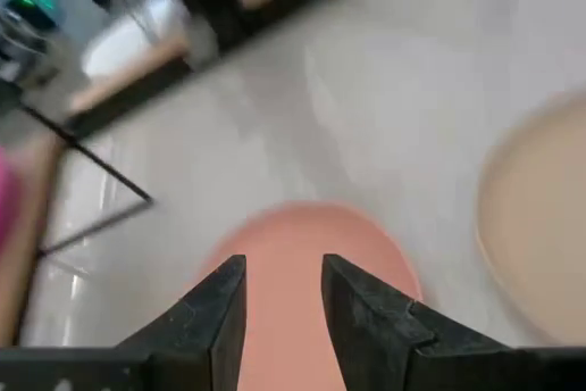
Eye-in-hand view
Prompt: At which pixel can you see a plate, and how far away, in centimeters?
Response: <283, 246>, 33.4cm

